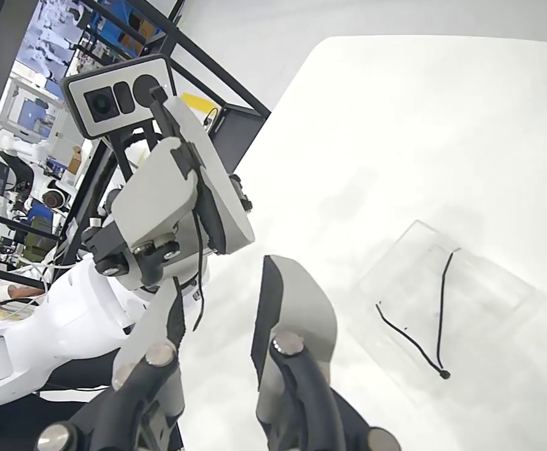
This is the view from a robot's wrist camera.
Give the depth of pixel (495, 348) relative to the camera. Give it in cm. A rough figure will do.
21 centimetres.

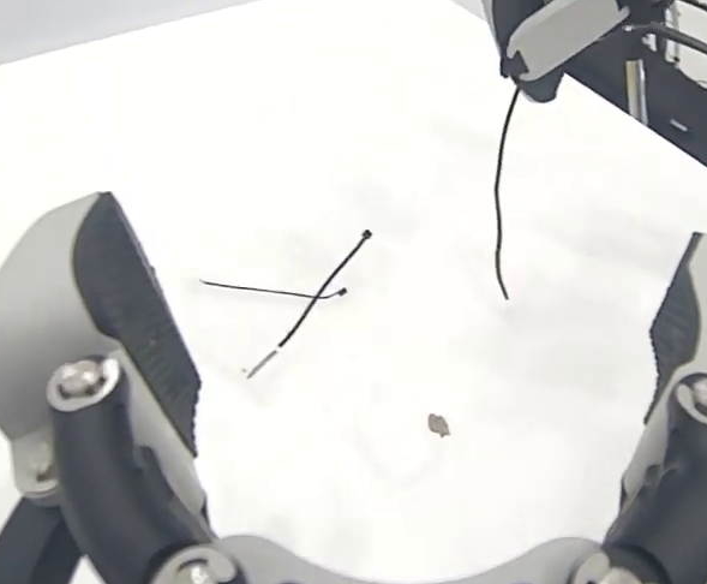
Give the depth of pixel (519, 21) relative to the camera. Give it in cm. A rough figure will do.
21 centimetres.

